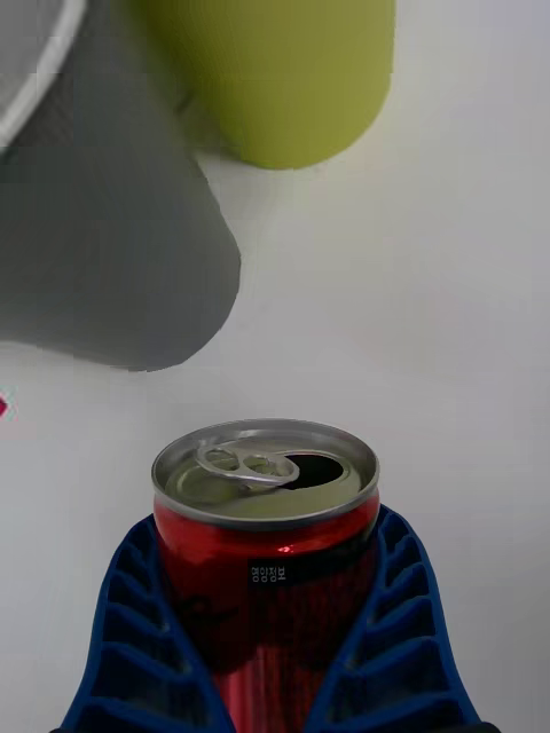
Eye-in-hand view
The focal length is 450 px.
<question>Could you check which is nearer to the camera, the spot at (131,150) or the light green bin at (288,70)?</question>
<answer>The spot at (131,150) sits closer.</answer>
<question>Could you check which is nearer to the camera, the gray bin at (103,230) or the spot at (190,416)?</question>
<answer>The gray bin at (103,230) sits closer.</answer>
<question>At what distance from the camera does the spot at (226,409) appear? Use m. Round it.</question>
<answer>I'd say 0.34 m.</answer>
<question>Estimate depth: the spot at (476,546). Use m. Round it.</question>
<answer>Depth: 0.27 m.</answer>
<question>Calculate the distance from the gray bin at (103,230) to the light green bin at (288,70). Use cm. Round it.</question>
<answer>Best guess: 17 cm.</answer>
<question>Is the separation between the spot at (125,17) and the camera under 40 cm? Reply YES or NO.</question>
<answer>YES.</answer>
